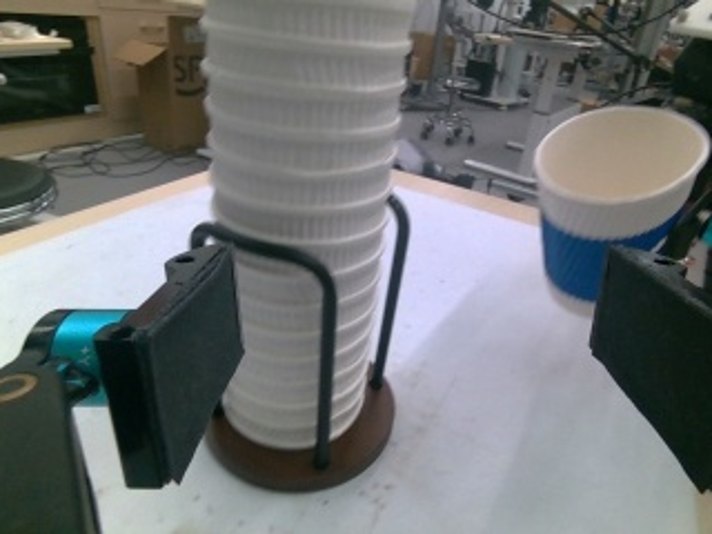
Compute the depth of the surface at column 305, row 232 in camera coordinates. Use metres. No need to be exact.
0.19 m
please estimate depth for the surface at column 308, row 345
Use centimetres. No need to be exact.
21 cm
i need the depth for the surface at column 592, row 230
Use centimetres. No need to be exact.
22 cm
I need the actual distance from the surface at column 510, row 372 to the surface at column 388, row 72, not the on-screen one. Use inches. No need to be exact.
9 in
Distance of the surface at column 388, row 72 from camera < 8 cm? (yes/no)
No
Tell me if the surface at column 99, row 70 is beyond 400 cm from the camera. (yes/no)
No
